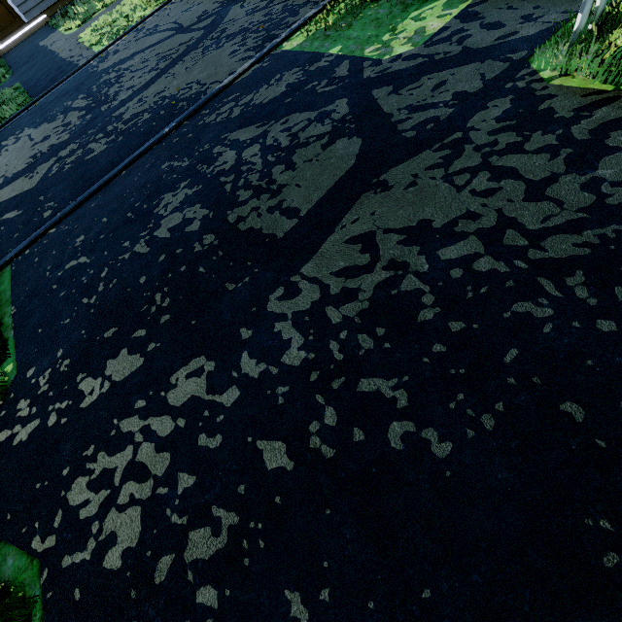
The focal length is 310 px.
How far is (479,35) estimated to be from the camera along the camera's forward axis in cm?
334

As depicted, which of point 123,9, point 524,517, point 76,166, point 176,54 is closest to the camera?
point 524,517

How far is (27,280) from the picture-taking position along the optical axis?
412 cm

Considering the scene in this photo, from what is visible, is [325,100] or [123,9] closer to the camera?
[325,100]

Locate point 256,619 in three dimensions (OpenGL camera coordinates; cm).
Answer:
(-27, -153, -154)

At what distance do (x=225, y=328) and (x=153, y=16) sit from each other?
11.6 m

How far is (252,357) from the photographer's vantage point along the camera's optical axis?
2338 millimetres

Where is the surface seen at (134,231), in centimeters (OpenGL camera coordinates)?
(-213, 96, -376)

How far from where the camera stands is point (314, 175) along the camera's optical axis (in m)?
3.13

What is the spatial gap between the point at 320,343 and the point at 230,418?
80 centimetres

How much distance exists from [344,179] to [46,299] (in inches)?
146

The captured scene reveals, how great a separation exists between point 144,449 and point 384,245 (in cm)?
235

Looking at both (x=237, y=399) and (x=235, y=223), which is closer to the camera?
(x=237, y=399)

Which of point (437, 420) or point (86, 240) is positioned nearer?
point (437, 420)

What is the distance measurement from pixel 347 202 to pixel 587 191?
1.68m

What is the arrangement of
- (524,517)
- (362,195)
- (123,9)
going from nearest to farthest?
(524,517)
(362,195)
(123,9)

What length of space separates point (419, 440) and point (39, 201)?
6.90m

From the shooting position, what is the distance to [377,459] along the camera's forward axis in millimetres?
1705

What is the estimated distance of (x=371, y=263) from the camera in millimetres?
2379

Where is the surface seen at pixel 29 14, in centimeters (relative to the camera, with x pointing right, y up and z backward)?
(-1226, 1294, -1355)

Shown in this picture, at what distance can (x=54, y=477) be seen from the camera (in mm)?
2420

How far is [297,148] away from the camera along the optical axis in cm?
344

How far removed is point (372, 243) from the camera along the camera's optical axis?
2.48 meters
